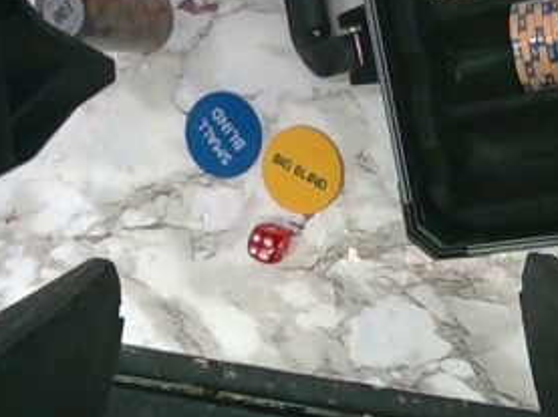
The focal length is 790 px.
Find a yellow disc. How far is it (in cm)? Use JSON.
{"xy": [301, 160], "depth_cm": 42.8}
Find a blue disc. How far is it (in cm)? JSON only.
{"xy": [226, 135], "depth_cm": 44.4}
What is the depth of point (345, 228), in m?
0.427
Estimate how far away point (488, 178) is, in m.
0.363
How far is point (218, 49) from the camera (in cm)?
44.3
